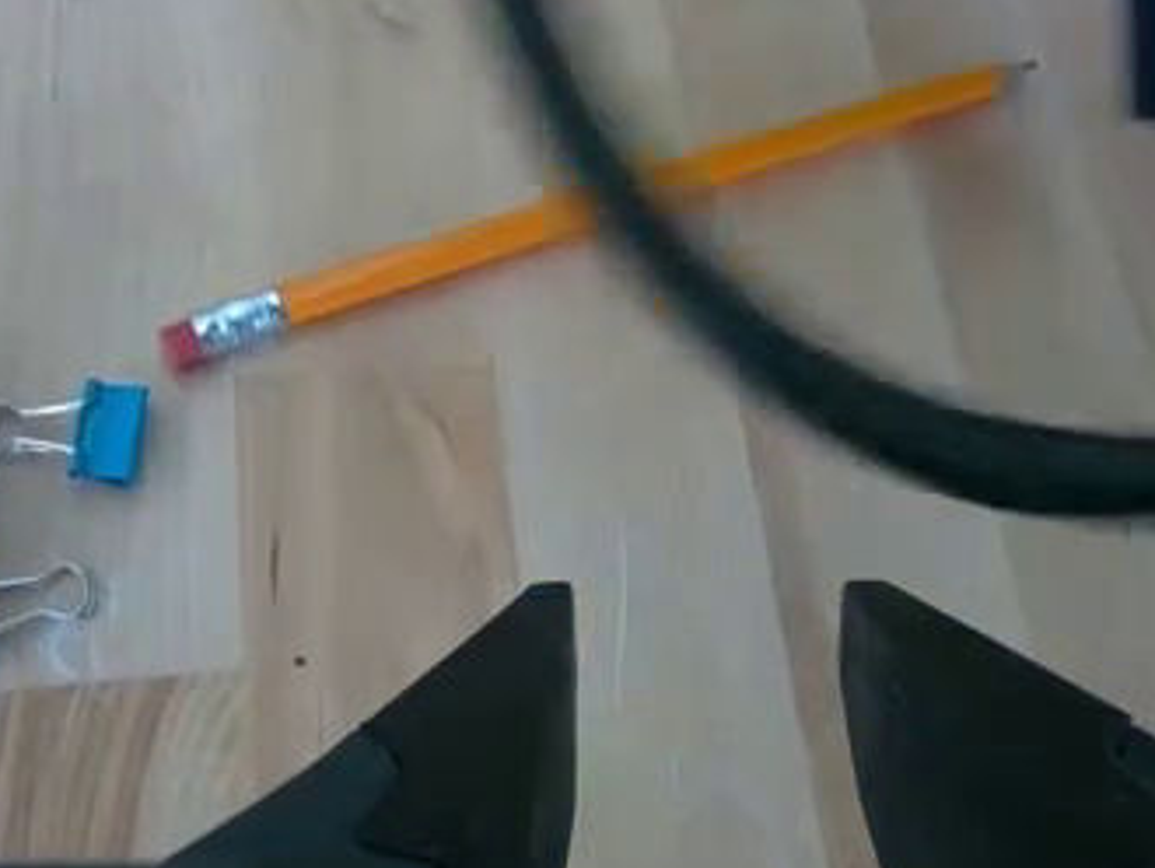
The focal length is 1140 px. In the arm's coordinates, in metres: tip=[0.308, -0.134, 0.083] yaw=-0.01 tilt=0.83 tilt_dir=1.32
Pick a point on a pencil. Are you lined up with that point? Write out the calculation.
Pencil: pixel (495, 239)
Going straight down, the gripper lands at: (552, 765)
Error right in the image ≈ -0.014 m
Error up in the image ≈ 0.091 m
Image right, in the arm's axes = (cos(yaw), sin(yaw)) = (cos(-0.01), sin(-0.01)) = (1.000, -0.010)
Image up, in the arm's axes = (-sin(yaw), cos(yaw)) = (0.010, 1.000)
Move = error right * image right + error up * image up = -0.014 * (1.000, -0.010) + 0.091 * (0.010, 1.000) = (-0.013, 0.091) m
Goal = tip + move = (0.308, -0.134) + (-0.013, 0.091) = (0.295, -0.043) m
Length of the move = sqrt((-0.013)^2 + 0.091^2) = 0.092 m
Lined up (within 0.02 m)? 0.092 >= 0.02, so no
